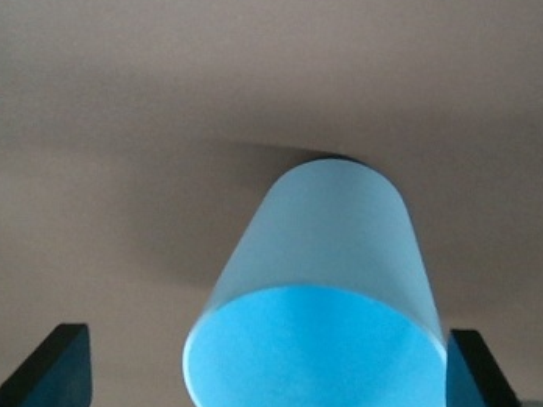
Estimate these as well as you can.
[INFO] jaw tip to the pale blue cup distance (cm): 6.2
